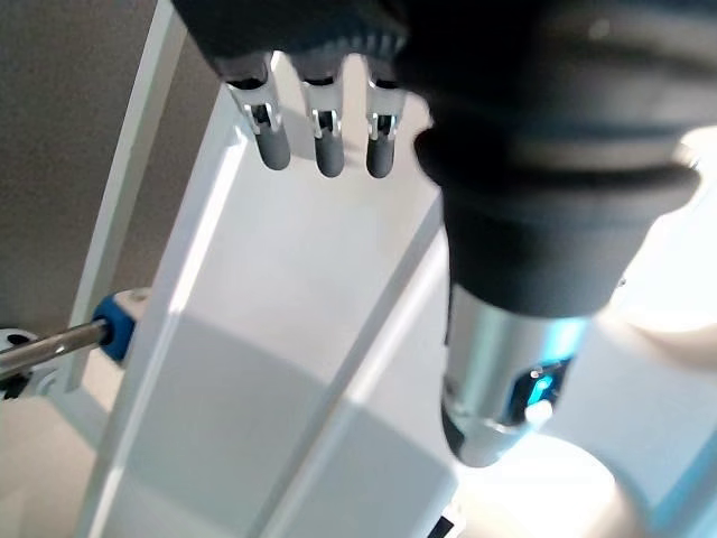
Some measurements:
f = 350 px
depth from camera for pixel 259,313 approx. 20.3 centimeters
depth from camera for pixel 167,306 approx. 22.6 centimeters
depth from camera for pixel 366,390 approx. 18.1 centimeters
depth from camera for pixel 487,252 approx. 6.2 centimeters
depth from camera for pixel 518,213 approx. 5.4 centimeters
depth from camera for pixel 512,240 approx. 5.8 centimeters
